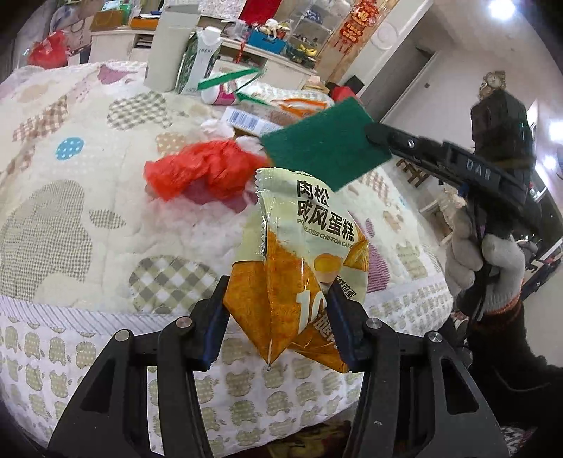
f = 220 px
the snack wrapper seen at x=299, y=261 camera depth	8.5 centimeters
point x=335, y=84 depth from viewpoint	172.1 centimeters
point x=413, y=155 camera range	13.8 centimeters
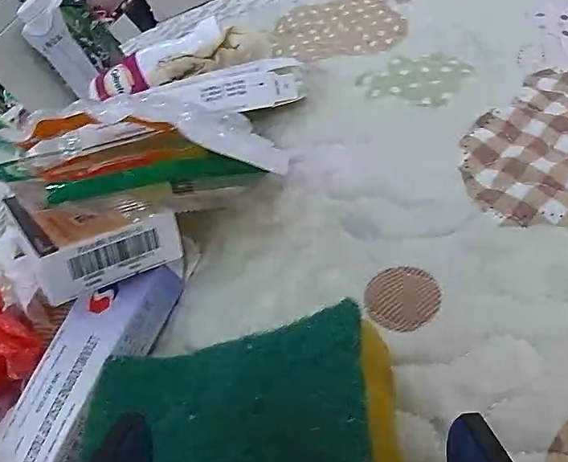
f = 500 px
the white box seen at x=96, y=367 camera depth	17.4 centimeters
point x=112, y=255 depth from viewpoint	17.6 centimeters
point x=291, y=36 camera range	33.9 centimeters
